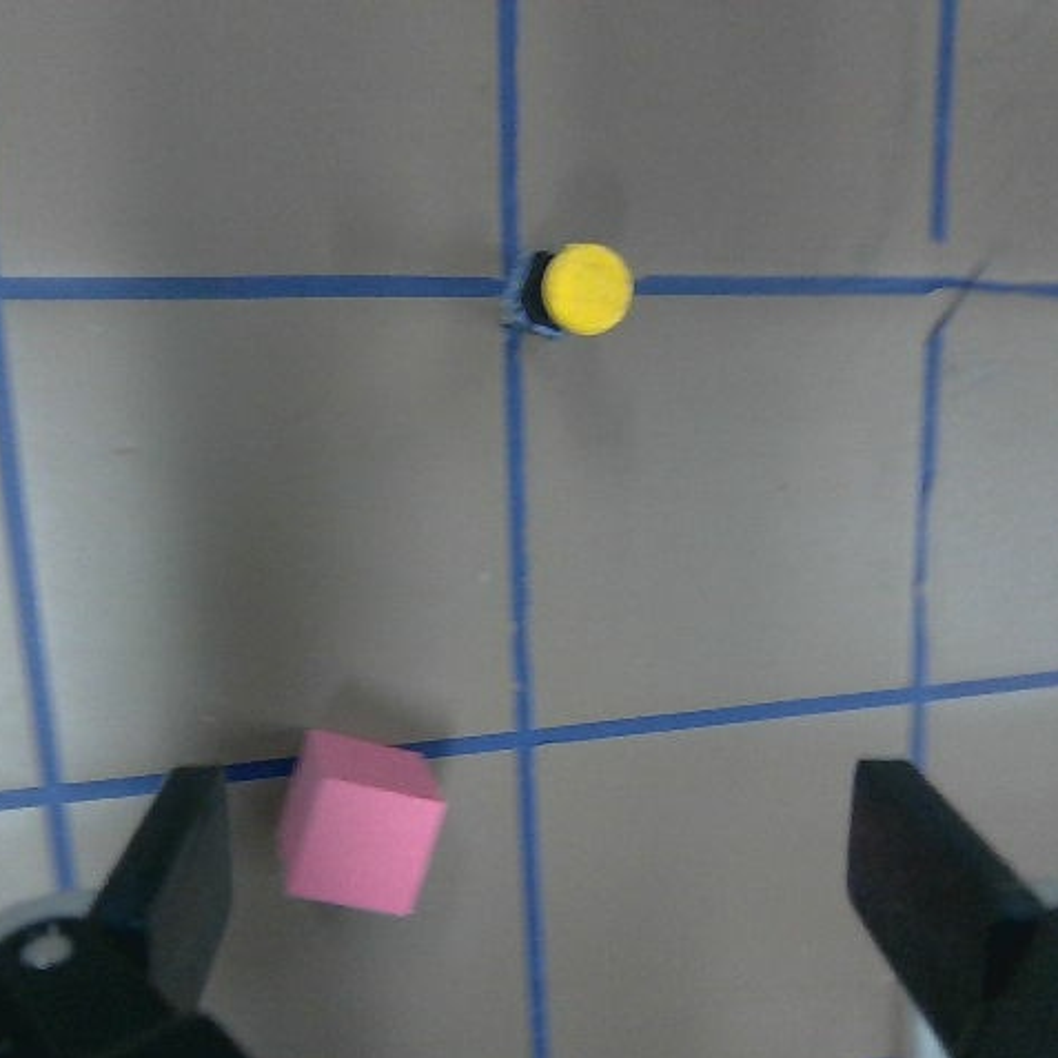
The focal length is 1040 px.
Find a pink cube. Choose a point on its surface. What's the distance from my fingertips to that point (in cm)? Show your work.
Where the fingertips would meet: at (538, 780), depth ≈ 15.9 cm
Pink cube: at (364, 810), depth ≈ 47.3 cm
Forward = object depth − fingertip depth = 47.3 − 15.9 = 31.4 cm
Right of the fingertips ≈ -5.7 cm
Down from the fingertips ≈ 9.0 cm
Distance = √(forward² + right² + down²) = √(31.4² + (-5.7)² + 9.0²) = 33.2 cm
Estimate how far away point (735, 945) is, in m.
0.612
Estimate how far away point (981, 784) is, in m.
0.634
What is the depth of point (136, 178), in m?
0.457
